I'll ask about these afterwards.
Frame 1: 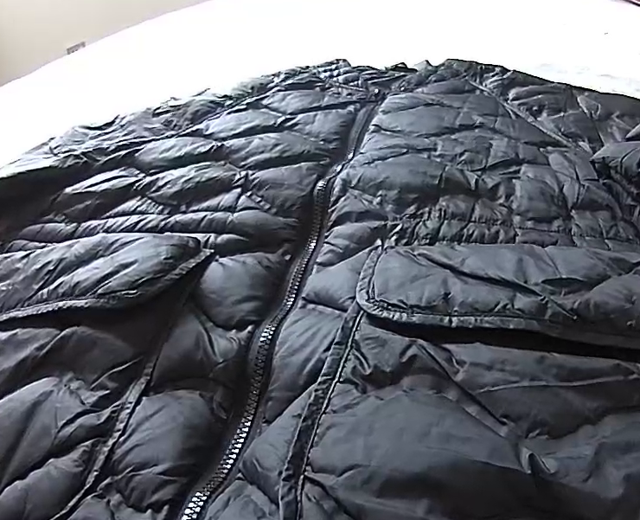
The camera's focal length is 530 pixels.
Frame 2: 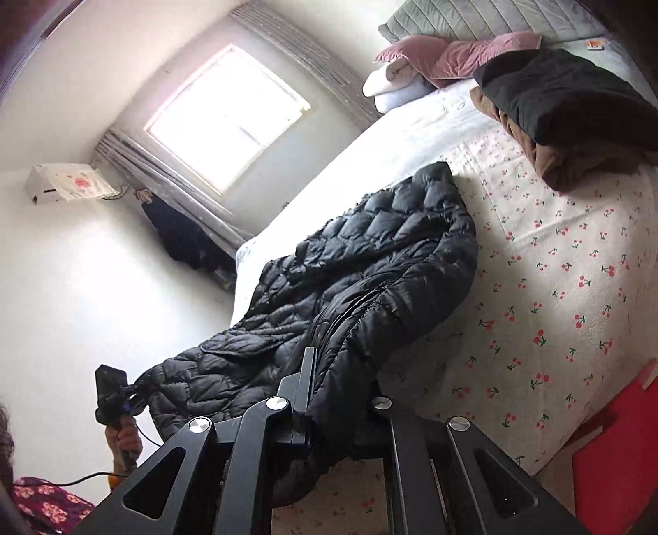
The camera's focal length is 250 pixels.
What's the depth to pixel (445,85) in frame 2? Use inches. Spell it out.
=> thirty-seven inches
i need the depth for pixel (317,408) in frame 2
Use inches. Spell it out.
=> three inches
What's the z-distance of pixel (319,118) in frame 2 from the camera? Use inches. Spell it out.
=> eighty-three inches
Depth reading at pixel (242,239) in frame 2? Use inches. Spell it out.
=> eighty-three inches
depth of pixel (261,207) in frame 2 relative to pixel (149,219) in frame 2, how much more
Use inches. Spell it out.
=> twenty-one inches
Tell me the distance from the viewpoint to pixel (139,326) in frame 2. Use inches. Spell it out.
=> forty-eight inches
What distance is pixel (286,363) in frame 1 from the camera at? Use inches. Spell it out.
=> ten inches
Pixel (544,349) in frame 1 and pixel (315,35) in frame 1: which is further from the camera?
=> pixel (315,35) in frame 1
